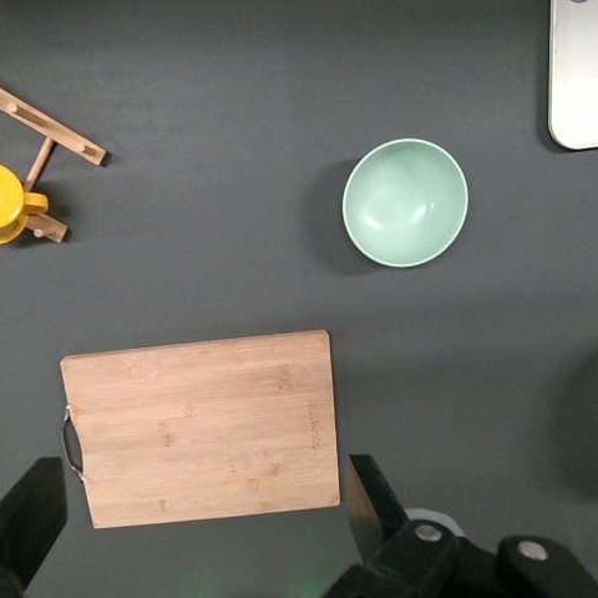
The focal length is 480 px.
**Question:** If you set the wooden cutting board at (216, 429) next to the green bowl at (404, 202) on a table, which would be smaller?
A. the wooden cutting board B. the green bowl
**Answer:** B

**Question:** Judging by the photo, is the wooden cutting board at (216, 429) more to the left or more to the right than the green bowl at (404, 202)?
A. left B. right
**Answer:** A

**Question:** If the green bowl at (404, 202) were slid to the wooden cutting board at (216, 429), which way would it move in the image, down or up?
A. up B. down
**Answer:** B

